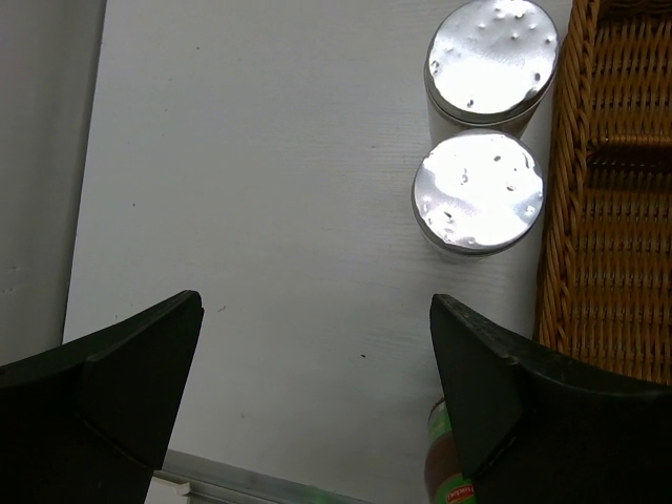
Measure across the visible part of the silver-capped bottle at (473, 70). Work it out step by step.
Physical size ≈ 5.7 cm
Edge pixels: (424, 75), (557, 62)
Size in pixels = sqrt((557 - 424)^2 + (75 - 62)^2) = 134 px
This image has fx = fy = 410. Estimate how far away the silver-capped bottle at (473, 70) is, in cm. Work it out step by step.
Depth = focal length * physical size / size in pixels = 410 * 5.7 / 134 = 17.4 cm
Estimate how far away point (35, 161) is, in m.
0.434
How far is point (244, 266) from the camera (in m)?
0.376
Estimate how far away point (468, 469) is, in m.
0.107
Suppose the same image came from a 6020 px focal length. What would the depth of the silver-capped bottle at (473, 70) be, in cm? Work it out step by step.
Depth = focal length * physical size / size in pixels = 6020 * 5.7 / 134 = 256.1 cm
